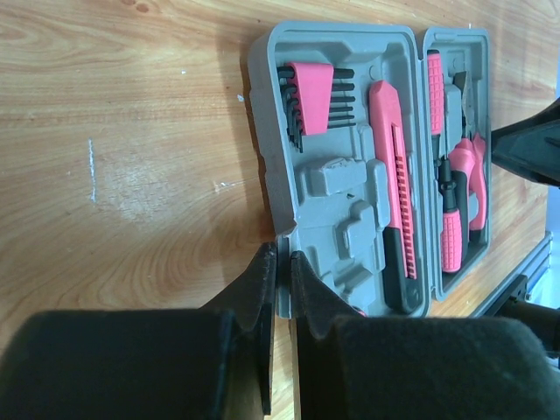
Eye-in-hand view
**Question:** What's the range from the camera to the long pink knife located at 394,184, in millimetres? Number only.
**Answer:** 216

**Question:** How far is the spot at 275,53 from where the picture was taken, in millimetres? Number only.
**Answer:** 154

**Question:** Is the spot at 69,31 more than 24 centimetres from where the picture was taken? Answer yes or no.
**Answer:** No.

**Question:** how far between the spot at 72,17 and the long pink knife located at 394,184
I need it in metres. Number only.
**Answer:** 0.180

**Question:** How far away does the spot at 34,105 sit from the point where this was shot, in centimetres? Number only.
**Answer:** 10.5

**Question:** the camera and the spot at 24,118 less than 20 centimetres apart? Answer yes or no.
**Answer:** Yes.

